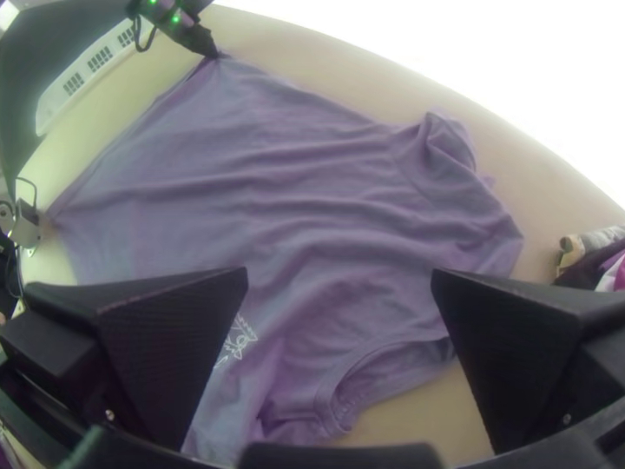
Input: Which sits further from the lens, the spot at pixel (416, 253) or the spot at pixel (483, 349)?
Output: spot at pixel (416, 253)
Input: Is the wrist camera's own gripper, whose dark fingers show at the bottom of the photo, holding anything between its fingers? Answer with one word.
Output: No
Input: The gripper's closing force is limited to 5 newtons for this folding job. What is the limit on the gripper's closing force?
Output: 5 newtons
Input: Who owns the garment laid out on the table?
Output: The photo doesn't show who owns it, so I can't tell.
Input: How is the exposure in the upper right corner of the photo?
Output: The upper right corner is very bright and washed out to white.
